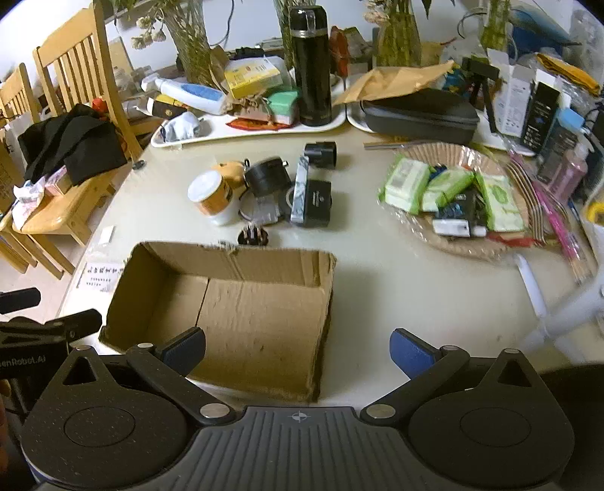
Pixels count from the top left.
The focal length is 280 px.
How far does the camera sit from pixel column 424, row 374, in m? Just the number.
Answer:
0.071
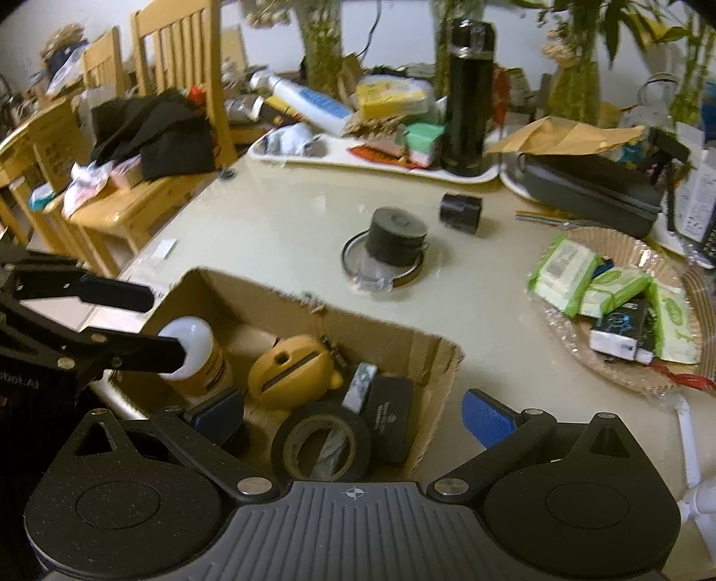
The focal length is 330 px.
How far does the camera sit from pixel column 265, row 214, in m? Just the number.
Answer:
0.438
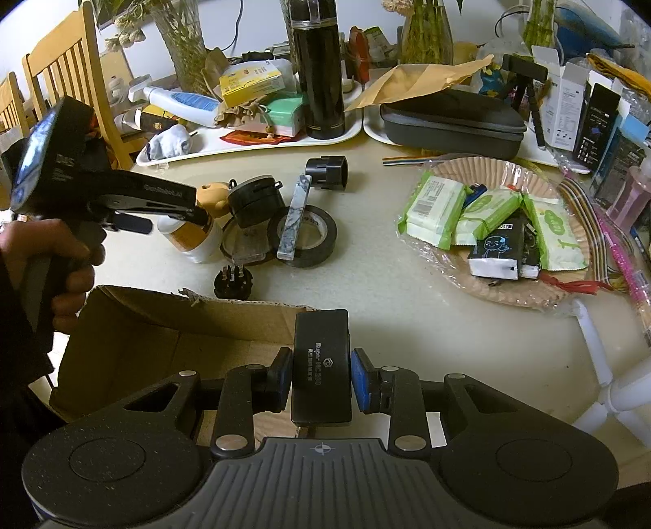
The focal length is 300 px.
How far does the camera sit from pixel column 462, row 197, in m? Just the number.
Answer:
0.298
